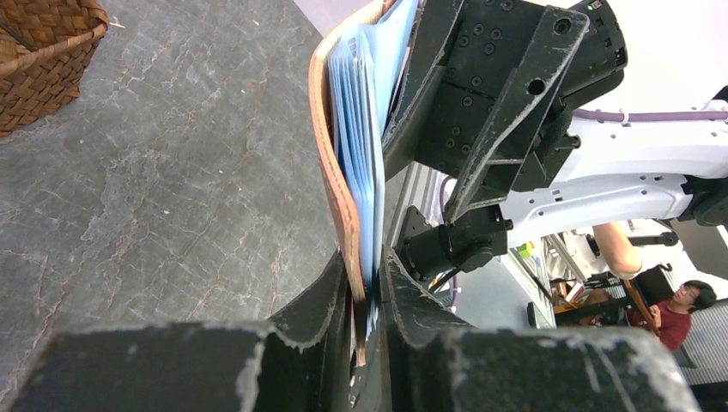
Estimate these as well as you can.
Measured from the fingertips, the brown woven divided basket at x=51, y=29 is 27.7 centimeters away.
